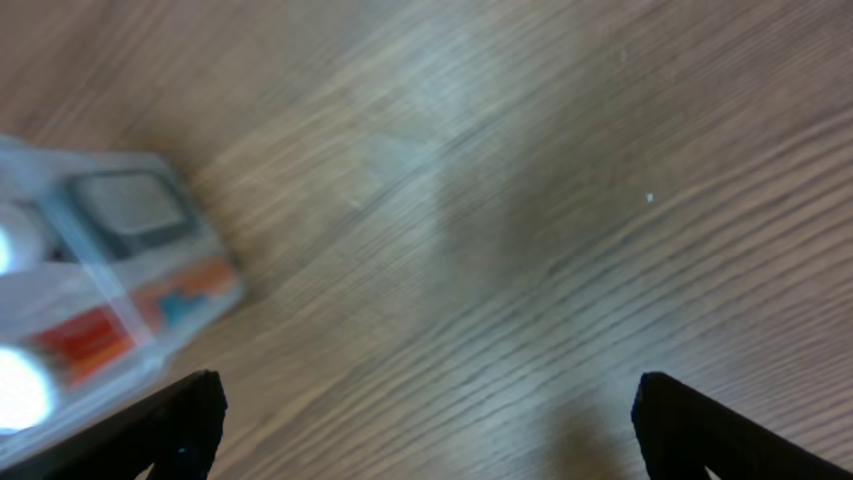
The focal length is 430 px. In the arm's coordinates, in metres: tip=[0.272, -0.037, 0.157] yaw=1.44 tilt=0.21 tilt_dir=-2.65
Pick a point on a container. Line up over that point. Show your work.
Container: at (120, 279)
Spot straight below the gripper: (459, 224)
Gap right in the picture: about -0.159 m
Gap up in the picture: about -0.015 m
Picture right, in the arm's axes = (cos(yaw), sin(yaw)) = (cos(1.44), sin(1.44)) = (0.130, 0.991)
Picture up, in the arm's axes = (-sin(yaw), cos(yaw)) = (-0.991, 0.130)
Move = gap right * picture right + gap up * picture up = -0.159 * (0.130, 0.991) + (-0.015) * (-0.991, 0.130) = (-0.006, -0.160) m
New position = tip + move = (0.272, -0.037) + (-0.006, -0.160) = (0.266, -0.197) m
Distance to move = sqrt((-0.006)^2 + (-0.160)^2) = 0.160 m
Lined up before the move (within 0.02 m)? 0.160 >= 0.02, so no
